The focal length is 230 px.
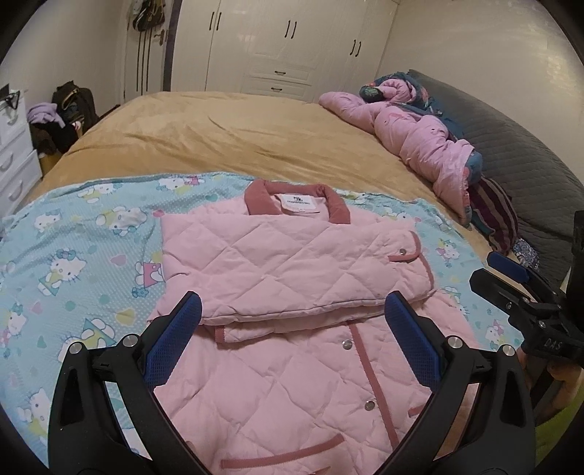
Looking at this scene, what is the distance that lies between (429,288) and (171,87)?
2714 mm

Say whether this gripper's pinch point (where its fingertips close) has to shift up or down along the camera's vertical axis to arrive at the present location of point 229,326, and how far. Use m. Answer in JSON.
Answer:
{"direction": "down", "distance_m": 0.083}

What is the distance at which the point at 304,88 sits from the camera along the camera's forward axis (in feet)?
7.354

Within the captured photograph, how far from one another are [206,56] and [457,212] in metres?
2.533

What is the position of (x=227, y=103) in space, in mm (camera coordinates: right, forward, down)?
(-366, 1096, -734)

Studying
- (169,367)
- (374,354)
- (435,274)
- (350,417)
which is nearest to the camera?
(169,367)

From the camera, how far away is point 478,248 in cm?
61.5

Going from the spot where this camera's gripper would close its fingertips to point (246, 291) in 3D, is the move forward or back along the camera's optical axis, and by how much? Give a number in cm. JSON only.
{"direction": "forward", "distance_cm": 14.0}

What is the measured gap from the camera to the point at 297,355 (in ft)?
0.868

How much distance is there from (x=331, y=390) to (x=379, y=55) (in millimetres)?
3179

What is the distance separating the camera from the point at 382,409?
21.2cm

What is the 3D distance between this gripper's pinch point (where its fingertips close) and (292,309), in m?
0.146

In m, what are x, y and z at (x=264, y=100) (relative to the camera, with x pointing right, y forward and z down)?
(-0.179, 1.287, -0.867)

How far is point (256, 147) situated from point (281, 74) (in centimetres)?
200.6

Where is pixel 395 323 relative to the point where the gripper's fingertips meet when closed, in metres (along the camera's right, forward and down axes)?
(0.051, -0.035, 0.009)

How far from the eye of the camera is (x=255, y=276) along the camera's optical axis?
293 mm

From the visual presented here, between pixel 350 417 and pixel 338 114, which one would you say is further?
pixel 338 114

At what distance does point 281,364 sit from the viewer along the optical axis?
0.251 metres

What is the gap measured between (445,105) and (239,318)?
192.5cm

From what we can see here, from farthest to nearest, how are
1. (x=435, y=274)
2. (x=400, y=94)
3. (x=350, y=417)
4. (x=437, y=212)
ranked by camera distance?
(x=400, y=94) → (x=437, y=212) → (x=435, y=274) → (x=350, y=417)

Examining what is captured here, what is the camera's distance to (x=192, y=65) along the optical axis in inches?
67.36

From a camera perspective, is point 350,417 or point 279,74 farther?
point 279,74

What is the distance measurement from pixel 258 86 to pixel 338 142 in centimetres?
176.6

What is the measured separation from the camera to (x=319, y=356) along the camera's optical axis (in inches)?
10.57

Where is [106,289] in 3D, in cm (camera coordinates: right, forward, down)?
(-30.2, 26.5, 9.2)

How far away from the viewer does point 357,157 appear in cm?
87.0

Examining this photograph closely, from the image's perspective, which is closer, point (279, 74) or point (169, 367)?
point (169, 367)
